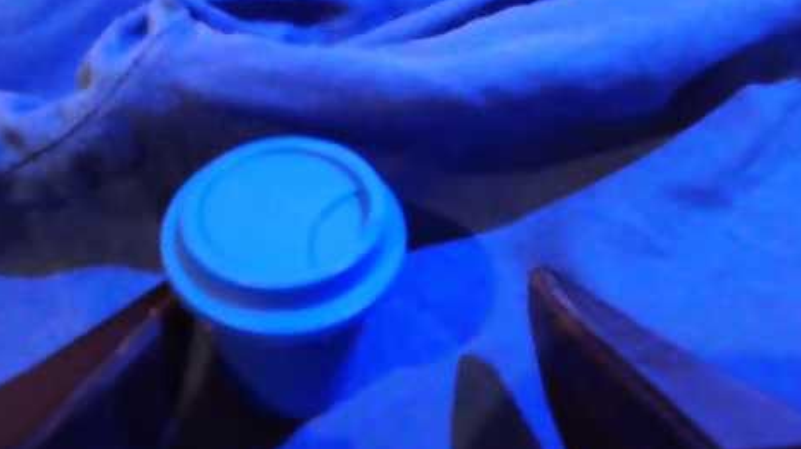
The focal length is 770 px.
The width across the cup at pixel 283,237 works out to 3.3 centimetres.
